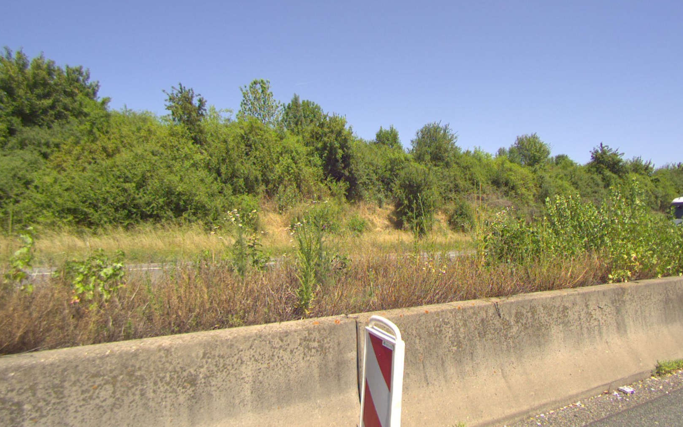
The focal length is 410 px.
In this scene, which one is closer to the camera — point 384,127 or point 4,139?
point 4,139

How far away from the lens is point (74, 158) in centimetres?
2158

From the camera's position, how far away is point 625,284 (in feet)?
13.6

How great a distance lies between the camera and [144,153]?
73.0 feet

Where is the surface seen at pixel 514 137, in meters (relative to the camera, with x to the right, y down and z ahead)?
(20.86, -8.79, 49.77)

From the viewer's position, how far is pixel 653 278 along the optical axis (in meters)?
4.49

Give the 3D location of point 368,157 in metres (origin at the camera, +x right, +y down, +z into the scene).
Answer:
(2.18, -4.37, 33.88)

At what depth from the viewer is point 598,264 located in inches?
170

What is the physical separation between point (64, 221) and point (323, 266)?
2094cm

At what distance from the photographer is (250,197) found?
81.7 ft

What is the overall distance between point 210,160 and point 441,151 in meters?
21.5

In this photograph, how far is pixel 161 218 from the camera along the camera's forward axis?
2175cm

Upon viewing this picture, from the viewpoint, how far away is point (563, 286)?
12.5 feet

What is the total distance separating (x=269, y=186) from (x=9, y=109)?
49.5 feet

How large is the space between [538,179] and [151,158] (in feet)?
117

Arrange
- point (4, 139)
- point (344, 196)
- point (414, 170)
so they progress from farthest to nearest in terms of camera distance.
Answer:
point (344, 196) → point (414, 170) → point (4, 139)

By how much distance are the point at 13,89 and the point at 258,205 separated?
14607 mm

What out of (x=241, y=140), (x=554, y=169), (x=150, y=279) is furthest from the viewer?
(x=554, y=169)

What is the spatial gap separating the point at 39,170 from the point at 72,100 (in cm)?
550

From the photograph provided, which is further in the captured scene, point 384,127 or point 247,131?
point 384,127

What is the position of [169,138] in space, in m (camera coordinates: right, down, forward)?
(-9.99, -4.20, 24.06)

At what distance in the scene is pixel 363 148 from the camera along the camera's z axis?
3425 centimetres

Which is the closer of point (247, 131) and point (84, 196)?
point (84, 196)
